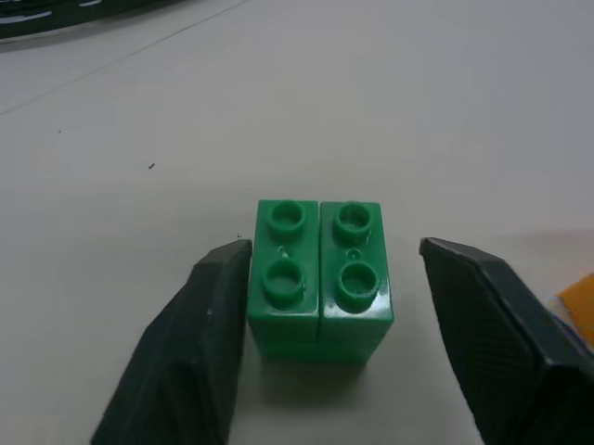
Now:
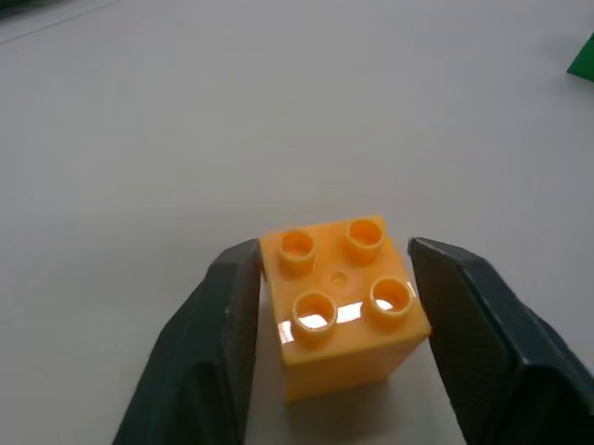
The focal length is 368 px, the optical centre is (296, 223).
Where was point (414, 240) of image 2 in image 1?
on the gripper
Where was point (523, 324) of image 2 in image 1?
on the gripper
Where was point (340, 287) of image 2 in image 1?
moved
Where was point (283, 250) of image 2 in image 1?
moved
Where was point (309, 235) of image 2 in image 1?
moved
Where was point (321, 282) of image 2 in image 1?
moved
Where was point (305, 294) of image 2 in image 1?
moved
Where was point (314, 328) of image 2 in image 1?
moved
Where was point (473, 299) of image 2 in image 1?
on the gripper
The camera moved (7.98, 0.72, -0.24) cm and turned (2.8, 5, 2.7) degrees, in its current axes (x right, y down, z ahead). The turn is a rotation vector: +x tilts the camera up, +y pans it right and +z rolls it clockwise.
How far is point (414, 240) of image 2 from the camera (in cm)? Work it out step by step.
In image 1: it moves with the camera, so can't triangulate
Depth by eye: about 10.1 cm
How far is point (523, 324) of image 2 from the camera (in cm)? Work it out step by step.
In image 1: it moves with the camera, so can't triangulate
Depth by eye: about 6.2 cm
